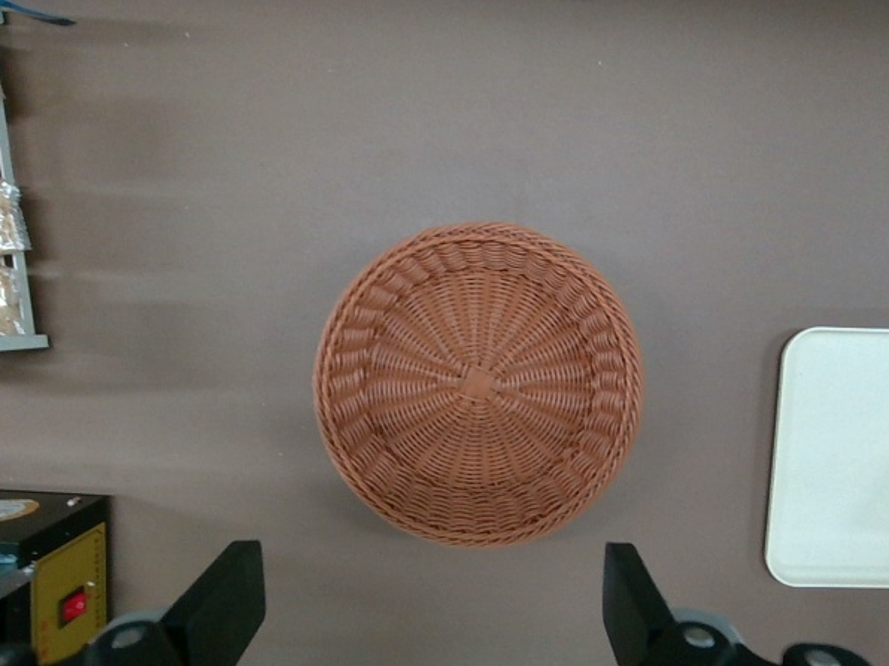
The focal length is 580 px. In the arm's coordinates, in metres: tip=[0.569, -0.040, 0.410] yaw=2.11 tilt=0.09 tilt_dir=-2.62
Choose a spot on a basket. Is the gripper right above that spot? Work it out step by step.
Basket: pixel (479, 382)
Where the gripper would land: (466, 390)
Error right in the image ≈ 0.013 m
Error up in the image ≈ 0.008 m
Image right, in the arm's axes = (cos(yaw), sin(yaw)) = (cos(2.11), sin(2.11)) = (-0.513, 0.858)
Image up, in the arm's axes = (-sin(yaw), cos(yaw)) = (-0.858, -0.513)
Move = error right × image right + error up × image up = 0.013 × (-0.513, 0.858) + 0.008 × (-0.858, -0.513) = (-0.014, 0.007) m
Goal = tip + move = (0.569, -0.040) + (-0.014, 0.007) = (0.555, -0.033) m
Distance to move = √((-0.014)² + 0.007²) = 0.016 m
Lined up (within 0.02 m)? 0.016 < 0.02, so yes
